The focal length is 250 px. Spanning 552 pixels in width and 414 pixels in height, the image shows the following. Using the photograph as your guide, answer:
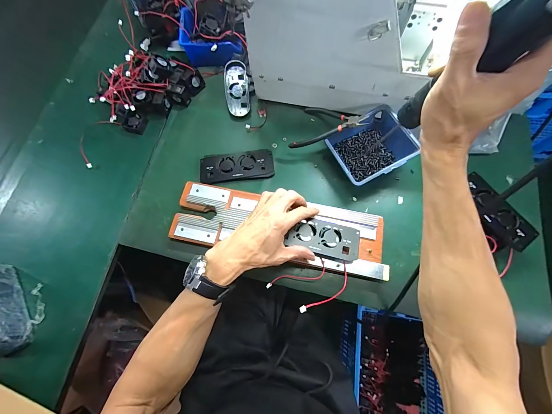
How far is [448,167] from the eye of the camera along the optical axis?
10.27 inches

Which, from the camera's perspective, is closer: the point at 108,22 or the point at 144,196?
the point at 144,196

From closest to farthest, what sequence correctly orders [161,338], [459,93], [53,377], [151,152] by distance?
1. [459,93]
2. [161,338]
3. [53,377]
4. [151,152]

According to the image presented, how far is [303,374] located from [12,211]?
0.651 meters

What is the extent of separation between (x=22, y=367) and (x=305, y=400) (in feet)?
1.548

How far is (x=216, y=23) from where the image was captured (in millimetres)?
513

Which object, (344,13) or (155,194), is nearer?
(344,13)

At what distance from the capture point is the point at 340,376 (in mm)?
481

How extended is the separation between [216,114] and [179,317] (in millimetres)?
417

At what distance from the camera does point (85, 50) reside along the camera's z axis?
62.1 centimetres

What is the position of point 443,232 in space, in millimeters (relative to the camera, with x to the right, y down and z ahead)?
(186, 28, 273)

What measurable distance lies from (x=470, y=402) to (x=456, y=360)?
4.3cm

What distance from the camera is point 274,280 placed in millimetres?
428

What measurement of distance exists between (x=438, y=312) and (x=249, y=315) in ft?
1.110

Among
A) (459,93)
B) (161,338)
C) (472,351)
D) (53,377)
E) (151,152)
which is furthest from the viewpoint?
(151,152)

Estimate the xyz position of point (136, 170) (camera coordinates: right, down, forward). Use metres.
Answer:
(-0.292, -0.076, 0.512)

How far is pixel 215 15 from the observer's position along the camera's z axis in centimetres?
51.2

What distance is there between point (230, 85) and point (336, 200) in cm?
33.5

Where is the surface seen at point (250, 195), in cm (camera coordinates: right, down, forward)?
(-4.8, -2.2, 46.3)

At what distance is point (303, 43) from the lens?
0.398 m

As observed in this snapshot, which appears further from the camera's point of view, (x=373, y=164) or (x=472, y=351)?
(x=373, y=164)

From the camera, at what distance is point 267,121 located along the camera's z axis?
541 millimetres

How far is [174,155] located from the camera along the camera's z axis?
0.523 m
